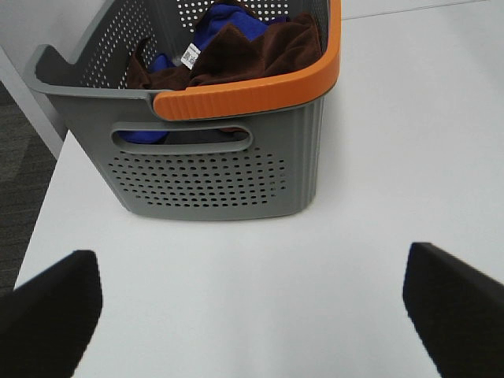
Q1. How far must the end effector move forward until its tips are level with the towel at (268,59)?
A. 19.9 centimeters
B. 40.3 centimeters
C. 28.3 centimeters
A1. B.

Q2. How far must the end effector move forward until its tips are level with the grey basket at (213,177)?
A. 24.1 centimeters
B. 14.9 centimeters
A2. A.

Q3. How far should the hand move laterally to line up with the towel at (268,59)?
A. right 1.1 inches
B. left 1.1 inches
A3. A.

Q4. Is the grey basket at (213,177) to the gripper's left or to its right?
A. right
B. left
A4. B.

